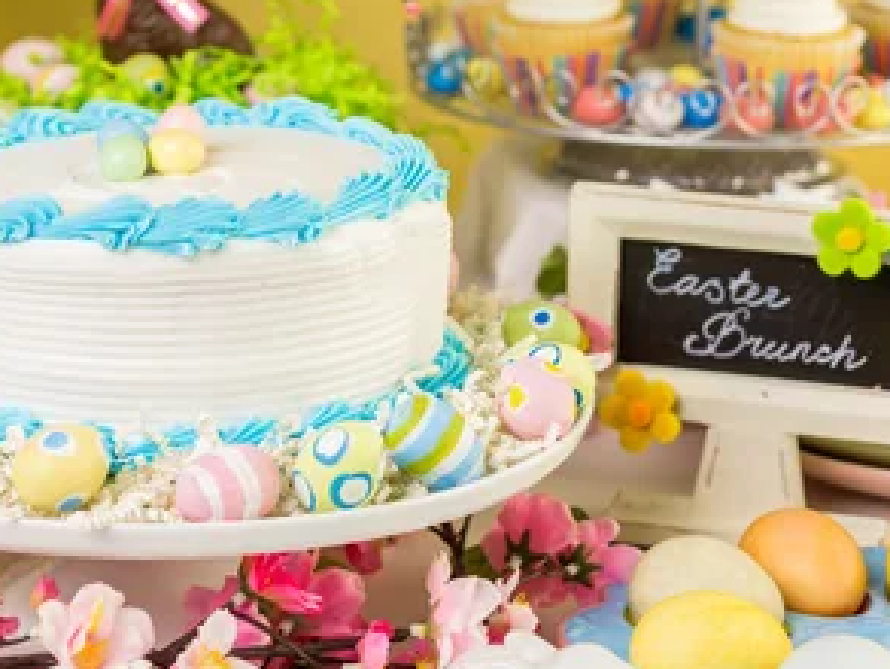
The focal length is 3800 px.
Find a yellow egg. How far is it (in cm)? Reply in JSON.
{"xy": [709, 649], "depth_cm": 136.6}
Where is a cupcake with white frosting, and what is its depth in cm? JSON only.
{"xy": [785, 38], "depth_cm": 178.3}
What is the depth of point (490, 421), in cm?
144.0
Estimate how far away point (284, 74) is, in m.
1.833
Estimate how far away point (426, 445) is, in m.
1.390
